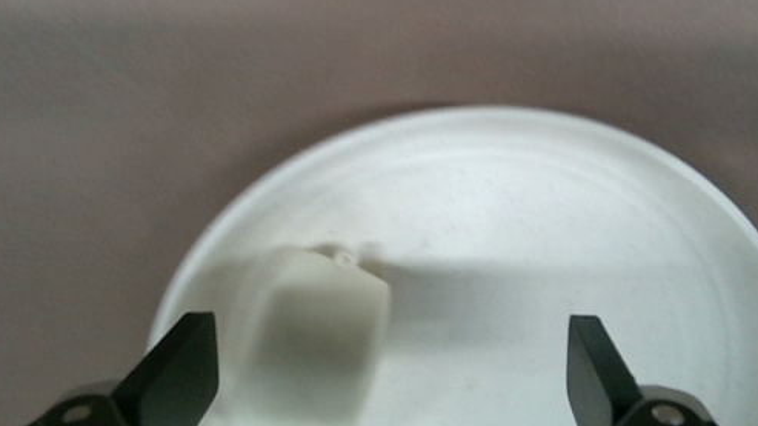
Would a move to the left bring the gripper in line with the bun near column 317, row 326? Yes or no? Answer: yes
